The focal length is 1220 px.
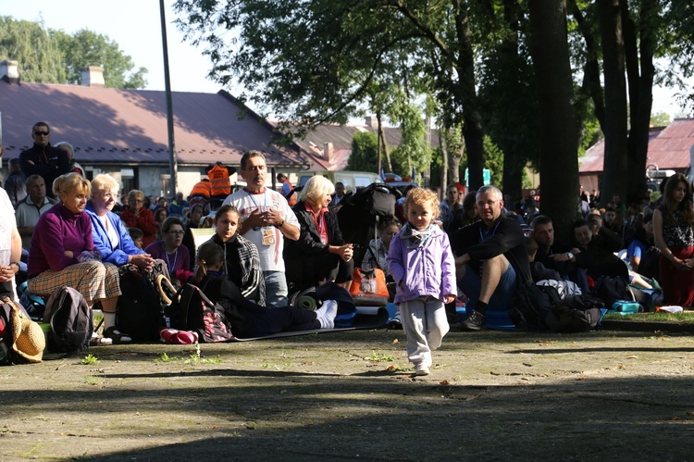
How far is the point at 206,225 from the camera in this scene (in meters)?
16.8

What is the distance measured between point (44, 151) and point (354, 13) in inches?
730

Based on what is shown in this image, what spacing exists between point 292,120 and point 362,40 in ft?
21.7

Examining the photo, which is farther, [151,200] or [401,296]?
[151,200]

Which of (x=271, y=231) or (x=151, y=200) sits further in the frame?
(x=151, y=200)

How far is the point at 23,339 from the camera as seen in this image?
1034cm

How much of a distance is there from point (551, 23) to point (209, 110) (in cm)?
5330

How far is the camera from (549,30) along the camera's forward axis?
55.5 ft

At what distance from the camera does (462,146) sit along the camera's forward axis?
72.2 meters

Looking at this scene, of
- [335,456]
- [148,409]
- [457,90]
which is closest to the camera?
[335,456]

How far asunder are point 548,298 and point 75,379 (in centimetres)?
567

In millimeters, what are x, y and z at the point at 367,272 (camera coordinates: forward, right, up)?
(14711, 251, -503)

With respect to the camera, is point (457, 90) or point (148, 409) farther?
point (457, 90)

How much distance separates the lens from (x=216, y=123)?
67.6 meters

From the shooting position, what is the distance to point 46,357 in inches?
431

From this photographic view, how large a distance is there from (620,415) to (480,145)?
27214 mm

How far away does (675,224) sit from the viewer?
14406 mm

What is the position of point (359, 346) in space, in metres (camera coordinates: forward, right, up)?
(11.70, 0.12, -1.11)

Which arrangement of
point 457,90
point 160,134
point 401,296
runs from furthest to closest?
point 160,134 > point 457,90 > point 401,296

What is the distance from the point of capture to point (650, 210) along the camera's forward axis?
18.6 metres

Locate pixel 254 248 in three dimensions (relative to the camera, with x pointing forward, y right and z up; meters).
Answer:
(12.60, -0.95, -0.18)

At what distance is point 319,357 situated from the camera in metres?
10.8

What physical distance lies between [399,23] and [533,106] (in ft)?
21.9
